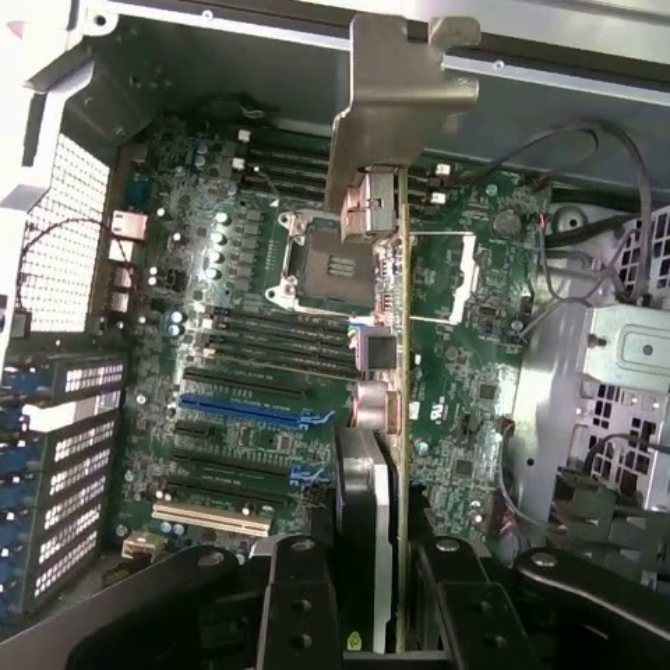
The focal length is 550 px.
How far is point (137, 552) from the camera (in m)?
0.375
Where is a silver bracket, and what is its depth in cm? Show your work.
Position in the image: (637, 348)
Endpoints: (649, 389), (662, 311)
Apparent size = sqrt((662 - 649)^2 + (389 - 311)^2) = 79 px
Physical size ≈ 4.7 cm
Depth = focal length * physical size / apparent size = 550 * 4.7 / 79 = 32.7 cm
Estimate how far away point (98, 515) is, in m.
0.395
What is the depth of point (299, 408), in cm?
40.5
